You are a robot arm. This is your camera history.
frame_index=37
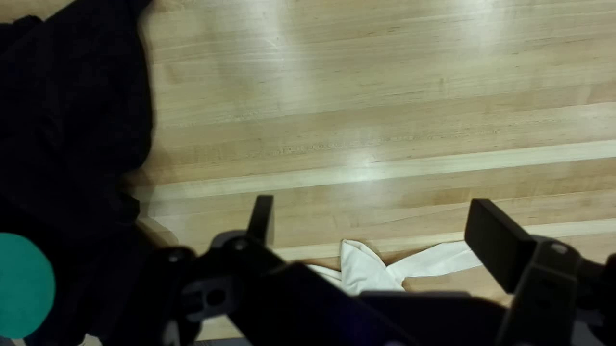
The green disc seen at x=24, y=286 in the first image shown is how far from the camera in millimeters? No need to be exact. Close to 378mm.
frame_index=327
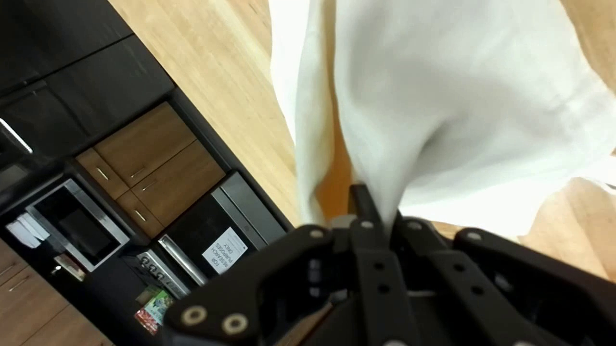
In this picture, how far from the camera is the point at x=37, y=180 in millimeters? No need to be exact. About 1647mm from the camera.
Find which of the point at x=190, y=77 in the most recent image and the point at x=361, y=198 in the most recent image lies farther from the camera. The point at x=190, y=77 in the most recent image is farther.
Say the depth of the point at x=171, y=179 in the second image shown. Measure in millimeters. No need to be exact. 2159mm, roughly.
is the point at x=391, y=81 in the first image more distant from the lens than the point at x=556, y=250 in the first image yes
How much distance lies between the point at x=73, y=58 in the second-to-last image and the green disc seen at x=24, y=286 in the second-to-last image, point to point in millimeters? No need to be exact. About 251mm.
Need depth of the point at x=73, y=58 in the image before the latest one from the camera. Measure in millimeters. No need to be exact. About 385mm.
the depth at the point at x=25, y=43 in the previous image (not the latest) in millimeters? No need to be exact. Around 377mm.
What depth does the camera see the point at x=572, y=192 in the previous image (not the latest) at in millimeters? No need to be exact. It's about 502mm away.
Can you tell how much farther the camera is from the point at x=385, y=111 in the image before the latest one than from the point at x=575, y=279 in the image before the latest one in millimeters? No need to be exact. by 346mm
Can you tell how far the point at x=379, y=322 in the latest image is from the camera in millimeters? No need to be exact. The depth is 73mm.
